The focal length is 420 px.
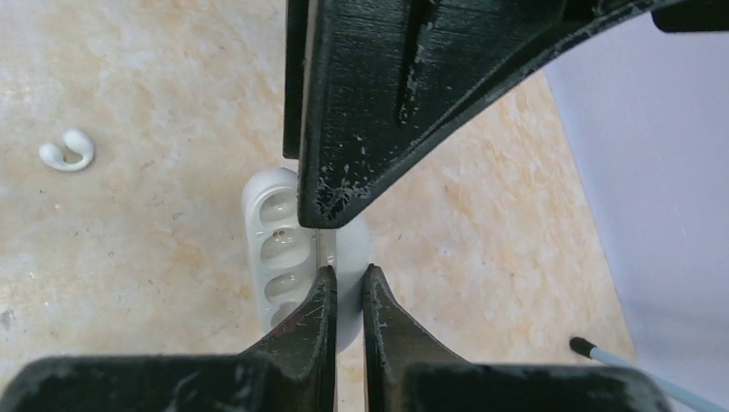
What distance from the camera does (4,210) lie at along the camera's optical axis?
237 mm

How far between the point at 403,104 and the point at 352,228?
4.4cm

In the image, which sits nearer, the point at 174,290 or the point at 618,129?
the point at 174,290

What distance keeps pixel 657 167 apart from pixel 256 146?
0.50m

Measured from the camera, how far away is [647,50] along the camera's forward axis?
519mm

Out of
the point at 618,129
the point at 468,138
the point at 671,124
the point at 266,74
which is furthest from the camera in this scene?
the point at 618,129

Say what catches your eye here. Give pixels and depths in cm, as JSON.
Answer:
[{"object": "earbuds", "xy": [68, 154], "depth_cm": 25.9}, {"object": "case", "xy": [274, 246], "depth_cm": 14.2}]

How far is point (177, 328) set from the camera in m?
0.27

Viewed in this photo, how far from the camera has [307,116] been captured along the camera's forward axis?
0.10 m

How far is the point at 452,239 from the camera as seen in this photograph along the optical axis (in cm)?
42.5

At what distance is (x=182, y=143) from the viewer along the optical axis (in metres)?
0.30

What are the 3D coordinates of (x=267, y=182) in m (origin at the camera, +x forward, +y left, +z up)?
(0.132, 0.030, 0.007)

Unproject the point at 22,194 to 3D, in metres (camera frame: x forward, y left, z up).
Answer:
(0.243, 0.199, 0.007)

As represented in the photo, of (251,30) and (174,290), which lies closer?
(174,290)

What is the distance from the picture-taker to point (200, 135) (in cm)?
30.9

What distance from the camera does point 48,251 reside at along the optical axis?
244 mm

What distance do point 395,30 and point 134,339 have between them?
9.94 inches

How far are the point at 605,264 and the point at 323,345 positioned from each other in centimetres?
60.2
